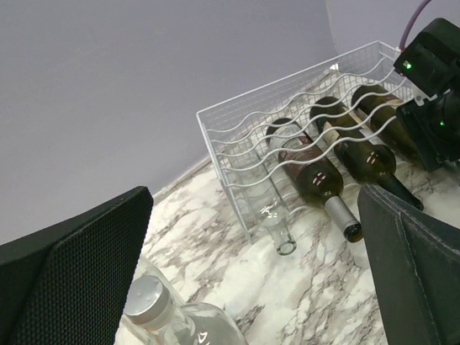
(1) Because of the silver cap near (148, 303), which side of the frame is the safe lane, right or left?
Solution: right
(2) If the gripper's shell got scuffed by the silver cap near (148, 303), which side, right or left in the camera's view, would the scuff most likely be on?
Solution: left
